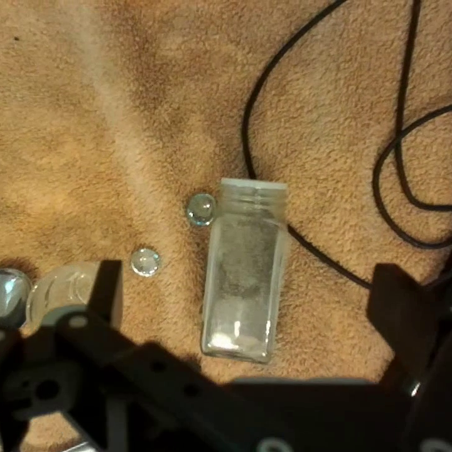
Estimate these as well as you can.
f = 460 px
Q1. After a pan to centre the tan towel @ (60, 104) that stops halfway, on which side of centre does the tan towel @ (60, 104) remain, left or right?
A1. left

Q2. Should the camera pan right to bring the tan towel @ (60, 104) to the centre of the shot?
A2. no

